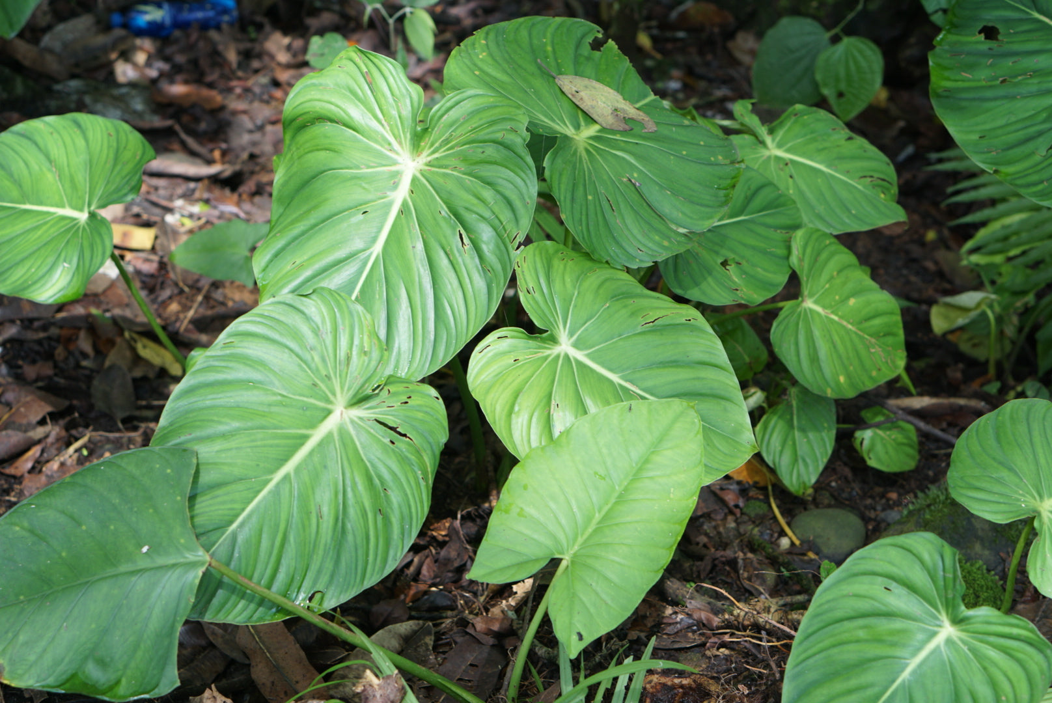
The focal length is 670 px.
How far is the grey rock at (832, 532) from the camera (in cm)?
179.2
